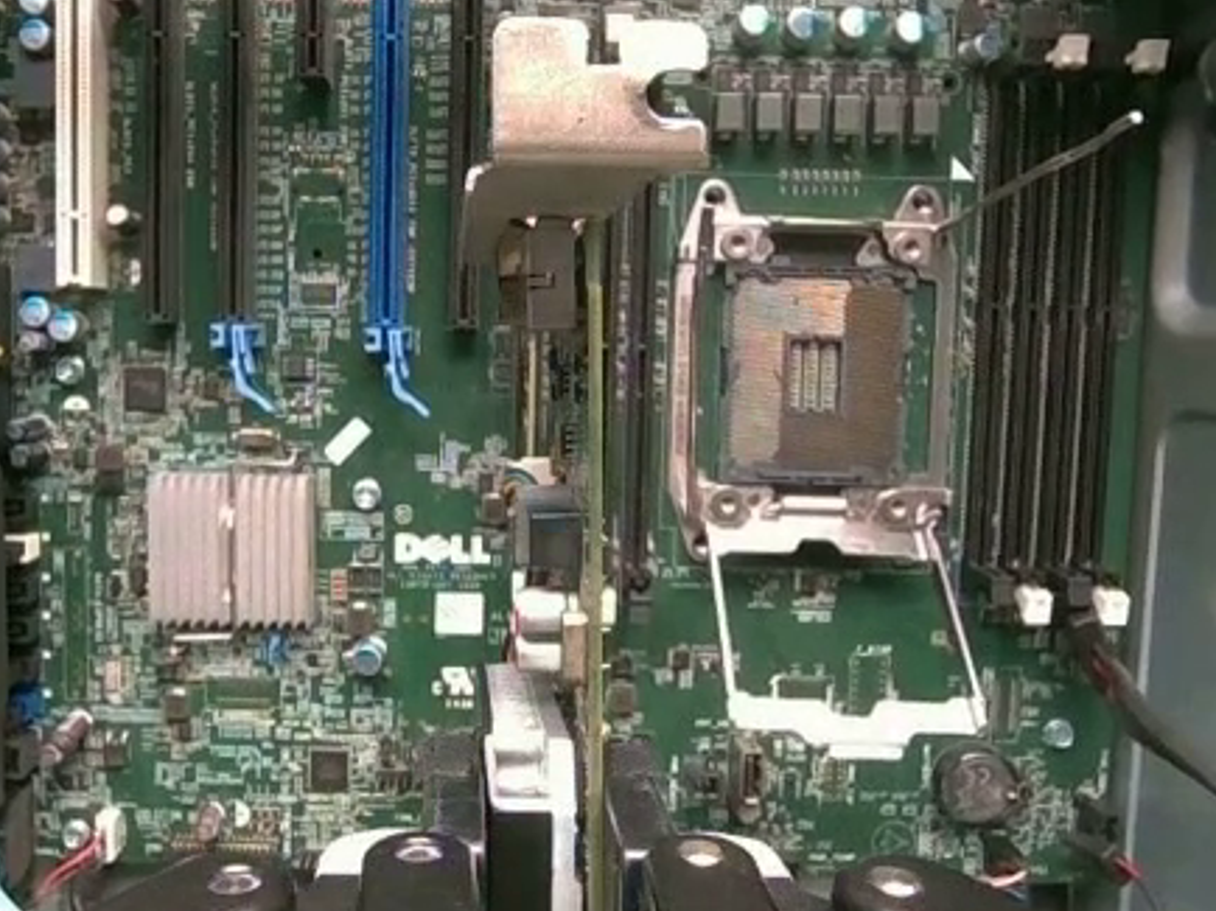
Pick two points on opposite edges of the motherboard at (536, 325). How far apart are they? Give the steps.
Actual size ≈ 30.5 cm
Endpoints: (18, 325), (1138, 325)
Size in the image = 1138 - 18 = 1120 px
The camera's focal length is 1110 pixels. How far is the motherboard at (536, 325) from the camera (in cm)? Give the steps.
Depth = focal length · actual size / size in the image = 1110 · 30.5 / 1120 = 30.2 cm
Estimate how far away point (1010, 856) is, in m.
0.307
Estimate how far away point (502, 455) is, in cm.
30.3
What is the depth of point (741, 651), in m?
0.307
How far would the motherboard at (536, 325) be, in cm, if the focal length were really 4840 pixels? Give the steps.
Depth = focal length · actual size / size in the image = 4840 · 30.5 / 1120 = 131.8 cm
